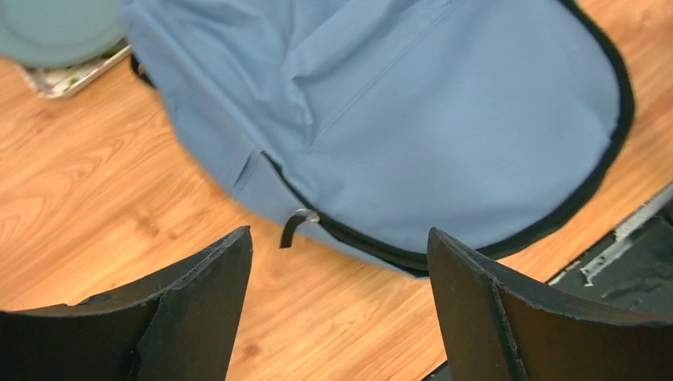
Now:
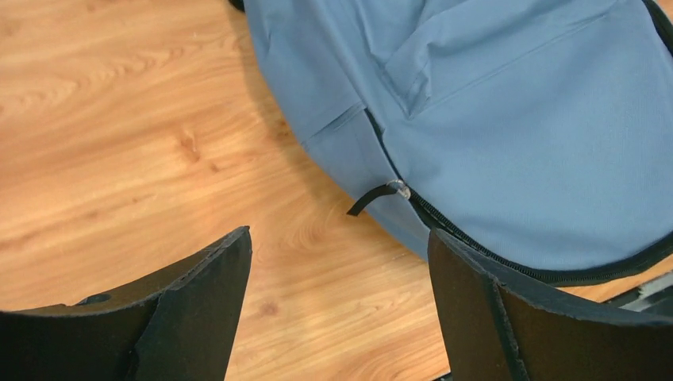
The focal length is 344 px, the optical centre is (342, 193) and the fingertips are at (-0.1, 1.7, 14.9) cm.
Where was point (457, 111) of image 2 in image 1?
[350, 125]
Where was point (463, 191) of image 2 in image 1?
[371, 199]
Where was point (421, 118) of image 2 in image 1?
[318, 142]
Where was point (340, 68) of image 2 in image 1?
[232, 122]
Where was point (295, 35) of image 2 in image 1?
[193, 103]
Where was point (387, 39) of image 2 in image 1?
[269, 81]
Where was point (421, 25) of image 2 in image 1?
[285, 63]
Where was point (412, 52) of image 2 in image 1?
[283, 90]
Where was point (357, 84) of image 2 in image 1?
[248, 132]
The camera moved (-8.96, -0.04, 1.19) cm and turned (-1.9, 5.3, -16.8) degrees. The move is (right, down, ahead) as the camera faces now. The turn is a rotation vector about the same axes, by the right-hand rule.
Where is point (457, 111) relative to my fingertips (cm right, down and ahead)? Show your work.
Same point in image 1: (350, 125)
Lens distortion: small
With the camera's turn undone = (350, 125) rotated by (1.9, -5.3, 16.8) degrees = (340, 114)
Shift in x = 340 - 457 = -117 px
Pixels from centre = 340 - 342 = -2 px
Depth = (focal length * move right - pixels from centre * move ahead) / shift = (344 * (-8.96) - (-2) * 1.19) / (-117) = (-3082.24 - (-2.38)) / (-117) = -3079.86 / (-117) = 26.3 cm
Right of the camera = (x - centre x) * depth / focal length = (457 - 342) * 26.3 / 344 = 8.8 cm
Down from the camera = (y - centre y) * depth / focal length = (111 - 193) * 26.3 / 344 = -6.3 cm
Offset = (right, down, depth) - fingertips = (8.8, -6.3, 26.3) - (-0.1, 1.7, 14.9) = (8.9, -8.0, 11.4) cm
Would the fingertips close on that exact spot? no
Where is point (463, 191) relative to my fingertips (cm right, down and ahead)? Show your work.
Same point in image 1: (371, 199)
Lens distortion: small
With the camera's turn undone = (371, 199) rotated by (1.9, -5.3, 16.8) degrees = (338, 191)
Shift in x = 338 - 463 = -125 px
Pixels from centre = 338 - 342 = -4 px
Depth = (focal length * move right - pixels from centre * move ahead) / shift = (344 * (-8.96) - (-4) * 1.19) / (-125) = (-3082.24 - (-4.76)) / (-125) = -3077.48 / (-125) = 24.6 cm
Right of the camera = (x - centre x) * depth / focal length = (463 - 342) * 24.6 / 344 = 8.7 cm
Down from the camera = (y - centre y) * depth / focal length = (191 - 193) * 24.6 / 344 = -0.1 cm
Offset = (right, down, depth) - fingertips = (8.7, -0.1, 24.6) - (-0.1, 1.7, 14.9) = (8.8, -1.8, 9.7) cm
Would the fingertips close on that exact spot? no
